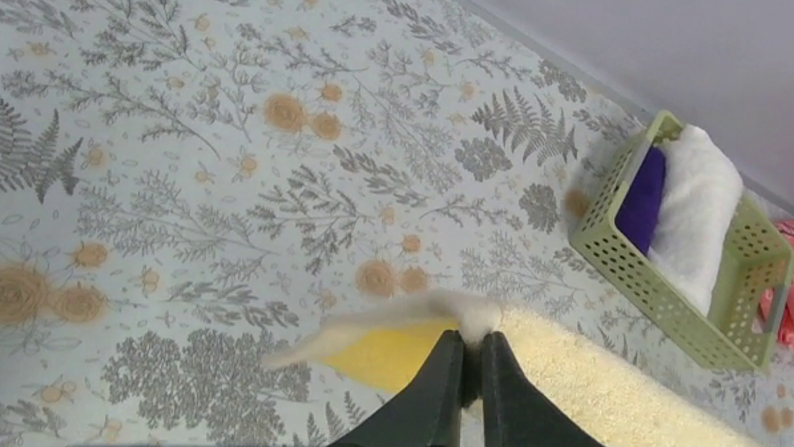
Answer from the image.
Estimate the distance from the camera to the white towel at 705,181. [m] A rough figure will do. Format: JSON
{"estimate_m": 0.69}
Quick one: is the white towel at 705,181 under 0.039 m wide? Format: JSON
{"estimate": false}
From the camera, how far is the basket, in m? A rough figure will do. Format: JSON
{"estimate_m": 0.68}
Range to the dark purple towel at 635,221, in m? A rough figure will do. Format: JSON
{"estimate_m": 0.67}
